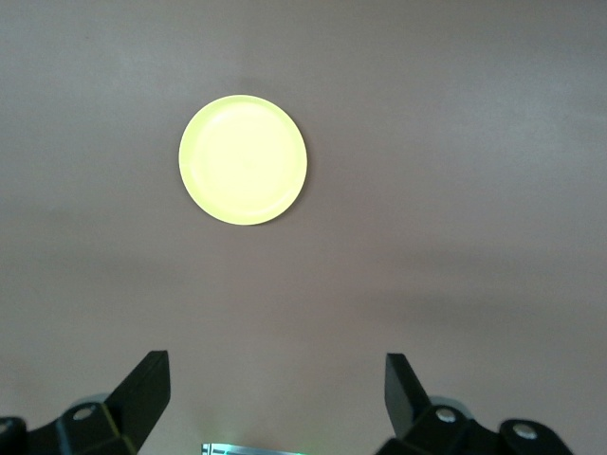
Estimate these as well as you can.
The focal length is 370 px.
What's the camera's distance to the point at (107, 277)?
58.7 cm
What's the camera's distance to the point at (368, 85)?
51.4 cm
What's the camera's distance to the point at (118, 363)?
62.1 cm
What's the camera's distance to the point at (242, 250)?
57.1 cm
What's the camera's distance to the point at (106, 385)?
63.0 cm
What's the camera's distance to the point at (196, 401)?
63.2 cm
